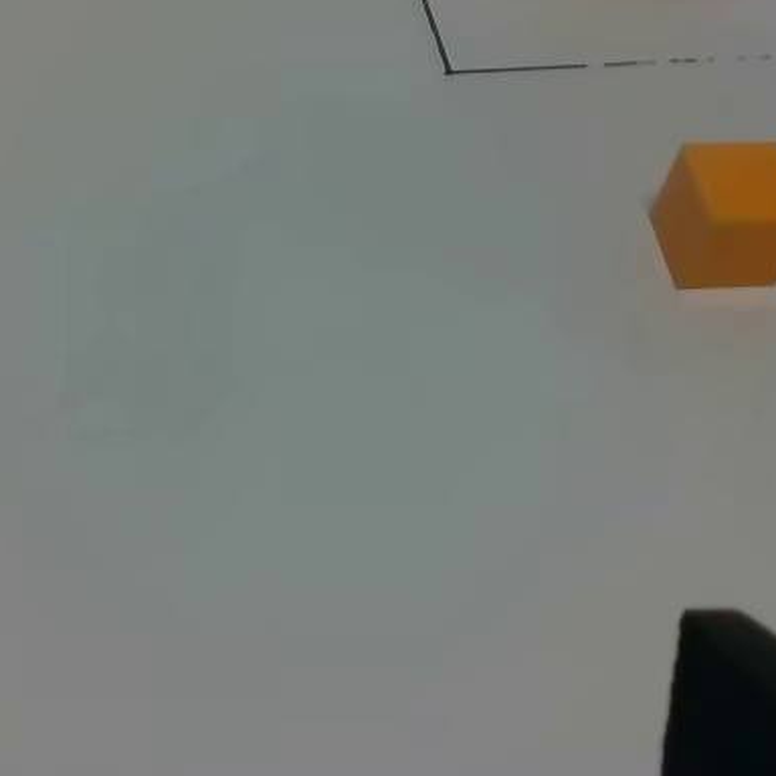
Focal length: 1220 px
gripper tip distance to the orange cube at (x=732, y=217) ... 376 millimeters.
